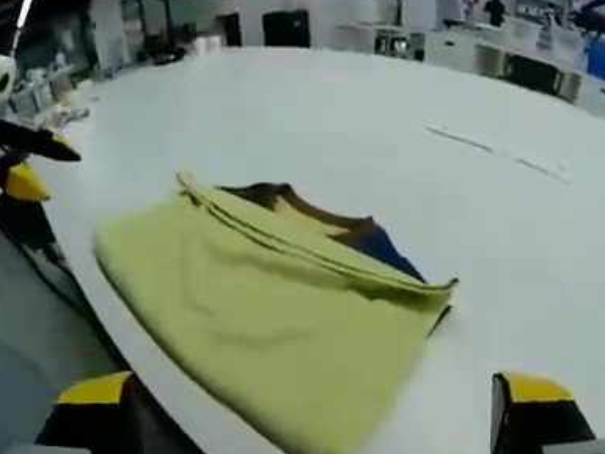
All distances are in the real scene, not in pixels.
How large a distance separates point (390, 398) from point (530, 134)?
2.003 feet

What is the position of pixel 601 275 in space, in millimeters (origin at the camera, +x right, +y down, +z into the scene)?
(333, 53, 258)

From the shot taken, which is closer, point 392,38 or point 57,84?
point 392,38

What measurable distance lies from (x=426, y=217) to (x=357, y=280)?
0.137 meters

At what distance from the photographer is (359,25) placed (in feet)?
7.745

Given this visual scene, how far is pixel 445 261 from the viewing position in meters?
0.305

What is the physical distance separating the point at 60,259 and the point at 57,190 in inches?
9.38

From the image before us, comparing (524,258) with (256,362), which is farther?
(524,258)

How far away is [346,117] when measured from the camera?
2.007 feet

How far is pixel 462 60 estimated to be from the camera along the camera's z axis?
1959 millimetres

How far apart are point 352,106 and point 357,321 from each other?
0.522m

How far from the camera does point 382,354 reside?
23.4cm

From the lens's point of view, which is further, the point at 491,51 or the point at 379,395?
the point at 491,51

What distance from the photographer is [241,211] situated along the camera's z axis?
1.206 ft

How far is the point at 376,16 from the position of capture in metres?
2.215

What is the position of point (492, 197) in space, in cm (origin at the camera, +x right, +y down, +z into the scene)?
(24.8, -4.0, 38.4)

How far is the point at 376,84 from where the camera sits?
79.5cm
